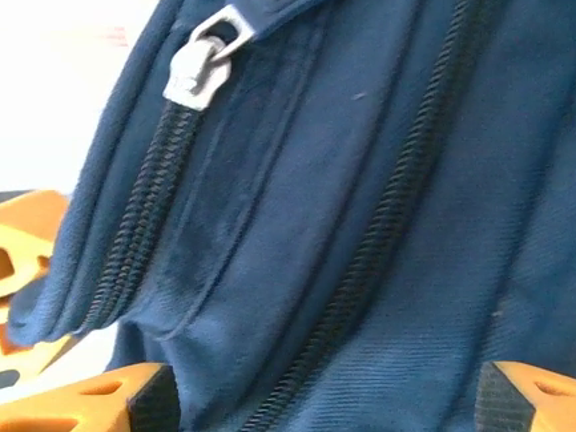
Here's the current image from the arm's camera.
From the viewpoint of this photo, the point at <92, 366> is 55.0 cm away.
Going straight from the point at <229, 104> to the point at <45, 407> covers 6.5 cm.
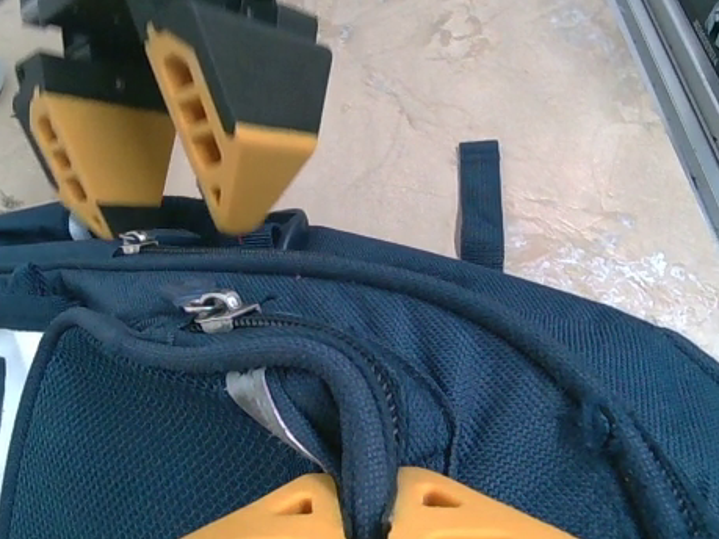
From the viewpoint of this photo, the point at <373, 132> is 40.3 cm away.
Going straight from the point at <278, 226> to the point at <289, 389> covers 13.1 cm.
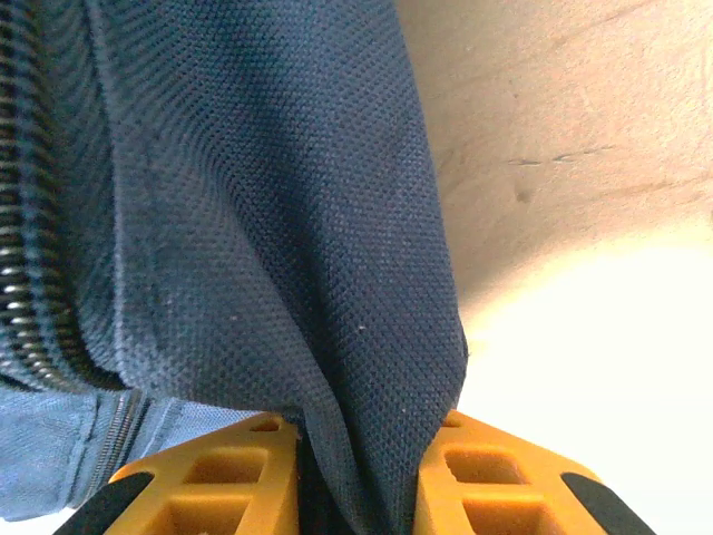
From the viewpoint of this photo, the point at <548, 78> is 12.4 cm away.
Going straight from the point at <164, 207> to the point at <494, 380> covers 13.5 cm.
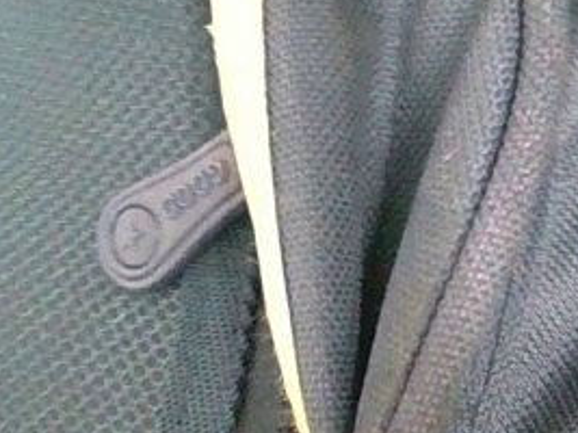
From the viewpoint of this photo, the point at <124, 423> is 11.4 cm away.
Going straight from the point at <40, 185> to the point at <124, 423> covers 3.6 cm.
